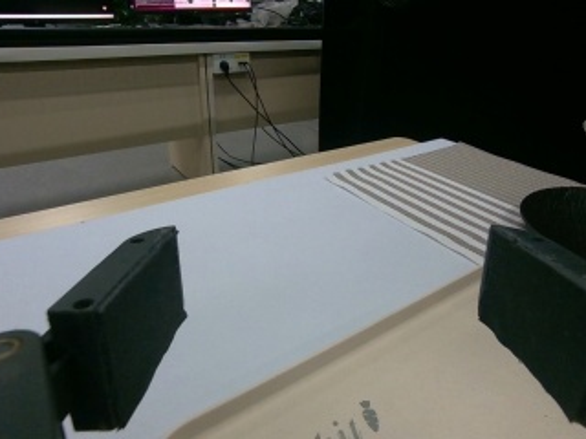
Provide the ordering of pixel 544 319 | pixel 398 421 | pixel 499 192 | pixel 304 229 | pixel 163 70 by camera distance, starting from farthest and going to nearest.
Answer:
pixel 163 70, pixel 499 192, pixel 304 229, pixel 398 421, pixel 544 319

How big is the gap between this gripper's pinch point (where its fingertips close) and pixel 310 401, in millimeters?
160

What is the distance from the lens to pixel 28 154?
1429 millimetres

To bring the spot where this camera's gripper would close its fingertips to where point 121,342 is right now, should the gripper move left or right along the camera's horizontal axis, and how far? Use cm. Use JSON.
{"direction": "left", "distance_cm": 4.3}

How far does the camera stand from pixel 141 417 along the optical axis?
22.8 cm

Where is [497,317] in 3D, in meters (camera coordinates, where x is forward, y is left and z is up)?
(0.094, -0.049, -0.023)

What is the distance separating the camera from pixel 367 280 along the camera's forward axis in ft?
1.148

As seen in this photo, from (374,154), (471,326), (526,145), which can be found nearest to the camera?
(471,326)

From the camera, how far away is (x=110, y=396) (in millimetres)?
69

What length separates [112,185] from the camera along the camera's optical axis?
227.0 cm

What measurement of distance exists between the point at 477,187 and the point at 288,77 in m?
1.484

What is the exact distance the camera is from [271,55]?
69.53 inches

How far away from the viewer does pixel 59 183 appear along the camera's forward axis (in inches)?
89.52

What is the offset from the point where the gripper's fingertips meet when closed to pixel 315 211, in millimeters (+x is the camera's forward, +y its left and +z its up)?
(353, -15, 17)

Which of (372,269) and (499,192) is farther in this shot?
(499,192)

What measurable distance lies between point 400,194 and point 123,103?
134.3 cm

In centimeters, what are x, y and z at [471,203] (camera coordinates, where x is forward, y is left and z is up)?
(49.0, -22.2, 1.9)

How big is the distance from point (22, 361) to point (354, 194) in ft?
1.526

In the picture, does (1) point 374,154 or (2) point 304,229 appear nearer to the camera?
(2) point 304,229

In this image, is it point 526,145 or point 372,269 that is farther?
point 526,145

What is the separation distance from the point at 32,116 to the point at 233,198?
126.3cm

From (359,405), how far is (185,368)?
0.372 ft

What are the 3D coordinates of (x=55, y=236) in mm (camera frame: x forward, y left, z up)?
(400, 237, -17)

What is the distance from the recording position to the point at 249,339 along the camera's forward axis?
28.6 cm

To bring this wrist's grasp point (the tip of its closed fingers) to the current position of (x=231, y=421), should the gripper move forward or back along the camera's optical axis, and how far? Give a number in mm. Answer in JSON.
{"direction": "forward", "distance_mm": 110}

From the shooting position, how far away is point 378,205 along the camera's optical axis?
0.481 metres

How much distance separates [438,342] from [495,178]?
14.68 inches
